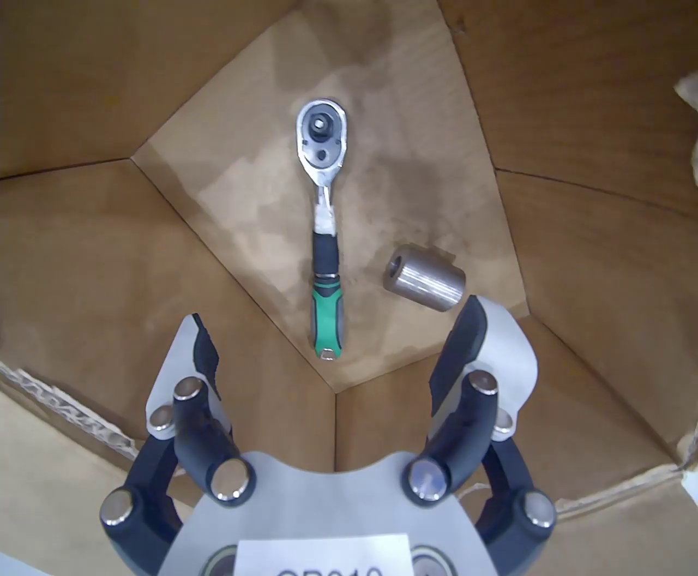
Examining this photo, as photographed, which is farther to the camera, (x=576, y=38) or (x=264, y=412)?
(x=264, y=412)

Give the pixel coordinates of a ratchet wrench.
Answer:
(325, 240)

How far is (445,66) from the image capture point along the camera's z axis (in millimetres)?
160

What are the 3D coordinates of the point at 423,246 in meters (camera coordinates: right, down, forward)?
(0.069, -0.034, 0.222)

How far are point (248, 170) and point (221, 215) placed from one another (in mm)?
44

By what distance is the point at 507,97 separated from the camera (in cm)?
13.4

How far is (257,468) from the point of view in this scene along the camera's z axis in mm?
68

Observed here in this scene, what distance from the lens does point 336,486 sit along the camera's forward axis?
6.6cm

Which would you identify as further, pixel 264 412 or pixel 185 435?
pixel 264 412

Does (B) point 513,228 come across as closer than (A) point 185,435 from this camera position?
No

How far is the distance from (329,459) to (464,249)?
23.0 cm

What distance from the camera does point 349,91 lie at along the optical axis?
168mm

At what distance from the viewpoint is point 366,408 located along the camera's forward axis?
27.6cm

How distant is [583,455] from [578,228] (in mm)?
141

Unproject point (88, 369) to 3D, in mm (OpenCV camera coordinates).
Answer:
(-116, 37, 117)

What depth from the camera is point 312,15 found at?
14.7cm

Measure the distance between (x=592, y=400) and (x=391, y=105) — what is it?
0.246 m

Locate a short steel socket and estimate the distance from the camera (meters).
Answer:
[424, 277], 0.197 meters

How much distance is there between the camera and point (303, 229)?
0.710 feet
